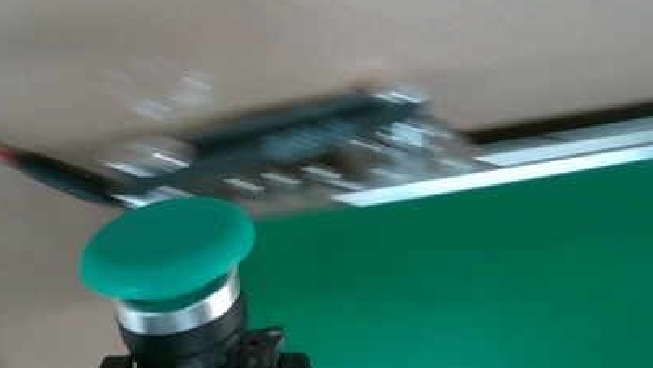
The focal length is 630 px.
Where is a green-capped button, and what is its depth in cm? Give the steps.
Position in the image: (163, 250)
Edges: (83, 276), (251, 225)
Apparent span = sqrt((251 - 83)^2 + (276 - 225)^2) = 176 px
Real span: about 3.8 cm
Distance = focal length * real span / apparent span = 630 * 3.8 / 176 = 13.6 cm
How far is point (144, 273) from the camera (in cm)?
12.6
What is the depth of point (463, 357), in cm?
25.3
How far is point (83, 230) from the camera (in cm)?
30.9
